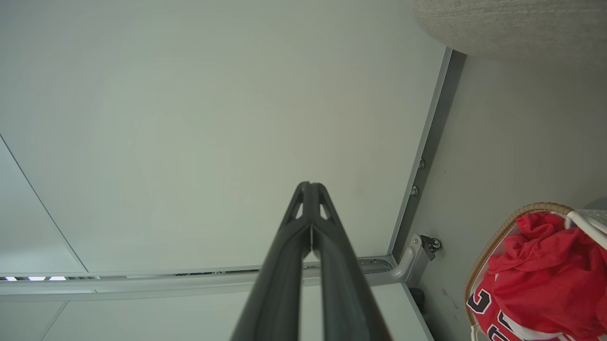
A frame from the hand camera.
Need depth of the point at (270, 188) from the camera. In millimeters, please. 734
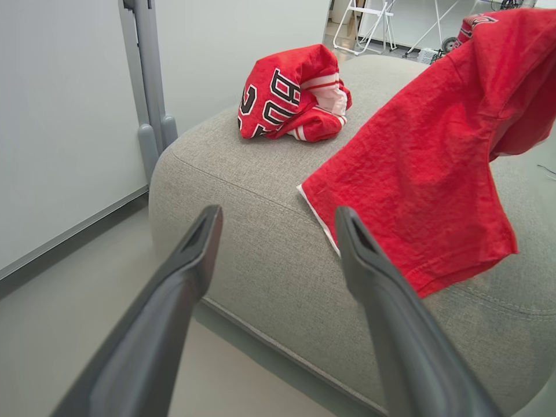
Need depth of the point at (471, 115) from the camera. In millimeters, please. 218
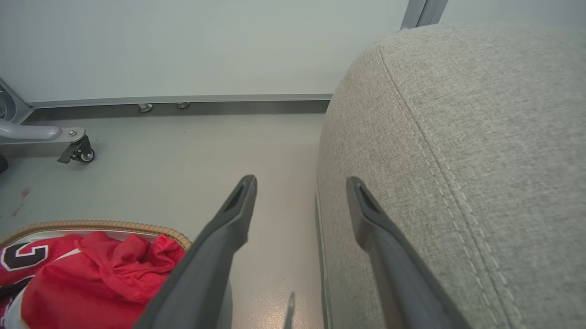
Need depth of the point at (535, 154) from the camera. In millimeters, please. 109
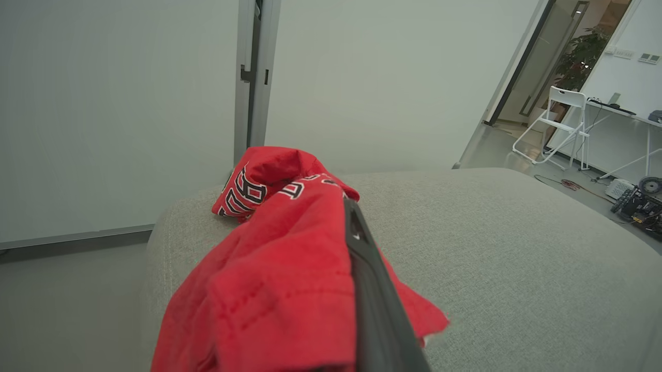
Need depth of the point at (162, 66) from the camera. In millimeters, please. 507
